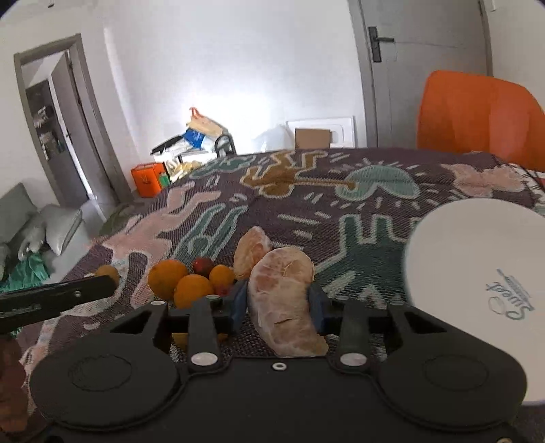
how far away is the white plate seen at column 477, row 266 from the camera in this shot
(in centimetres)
Approximately 17.3 centimetres
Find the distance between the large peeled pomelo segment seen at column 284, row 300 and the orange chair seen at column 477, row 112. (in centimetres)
Approximately 73.8 centimetres
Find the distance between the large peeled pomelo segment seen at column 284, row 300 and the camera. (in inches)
Approximately 4.5 inches
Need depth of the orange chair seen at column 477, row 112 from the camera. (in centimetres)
Approximately 48.5 centimetres
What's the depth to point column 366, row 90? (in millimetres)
Approximately 1340 millimetres
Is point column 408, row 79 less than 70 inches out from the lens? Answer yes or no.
Yes
